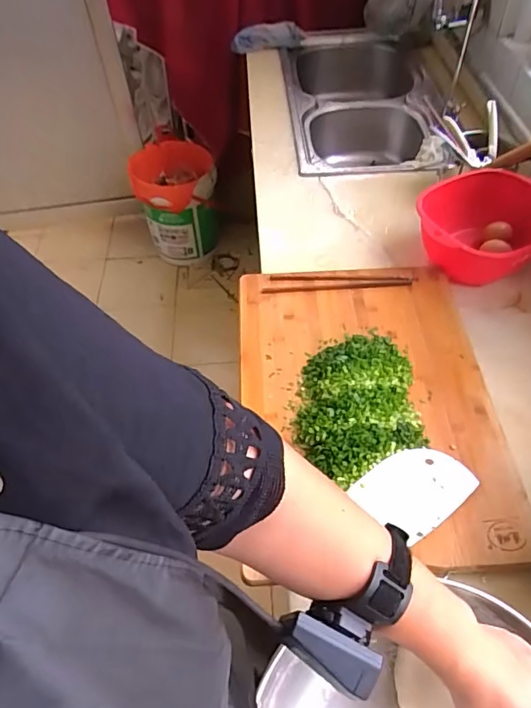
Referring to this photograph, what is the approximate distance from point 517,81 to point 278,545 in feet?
3.871

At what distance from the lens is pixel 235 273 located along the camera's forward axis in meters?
2.058

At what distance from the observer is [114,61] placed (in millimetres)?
1840

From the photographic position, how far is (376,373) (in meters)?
0.647

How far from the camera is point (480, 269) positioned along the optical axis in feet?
2.564

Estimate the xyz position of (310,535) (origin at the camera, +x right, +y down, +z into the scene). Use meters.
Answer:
(0.029, 0.115, 0.303)

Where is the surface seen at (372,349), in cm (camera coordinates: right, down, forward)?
(15.2, -0.5, 68.8)

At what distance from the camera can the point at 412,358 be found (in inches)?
27.88

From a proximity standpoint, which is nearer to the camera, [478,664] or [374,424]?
[478,664]

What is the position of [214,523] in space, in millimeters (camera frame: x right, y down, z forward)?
(-29, 99, 283)

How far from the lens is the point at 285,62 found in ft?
4.217

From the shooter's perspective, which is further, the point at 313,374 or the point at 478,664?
the point at 313,374

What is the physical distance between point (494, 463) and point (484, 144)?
27.66 inches

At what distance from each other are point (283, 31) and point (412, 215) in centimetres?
81.3

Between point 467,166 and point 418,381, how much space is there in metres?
0.485

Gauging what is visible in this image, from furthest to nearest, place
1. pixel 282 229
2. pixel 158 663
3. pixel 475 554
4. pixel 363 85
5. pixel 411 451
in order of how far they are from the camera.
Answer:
pixel 363 85 > pixel 282 229 > pixel 411 451 > pixel 475 554 > pixel 158 663

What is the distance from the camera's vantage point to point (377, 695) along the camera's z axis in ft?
1.490

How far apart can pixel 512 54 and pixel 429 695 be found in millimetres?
1252

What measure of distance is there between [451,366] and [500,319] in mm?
150

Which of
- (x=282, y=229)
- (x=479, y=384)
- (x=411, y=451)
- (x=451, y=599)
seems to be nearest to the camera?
(x=451, y=599)

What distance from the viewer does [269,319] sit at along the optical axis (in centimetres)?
76.8

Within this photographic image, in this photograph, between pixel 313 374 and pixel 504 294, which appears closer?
pixel 313 374

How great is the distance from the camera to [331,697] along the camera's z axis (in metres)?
0.454
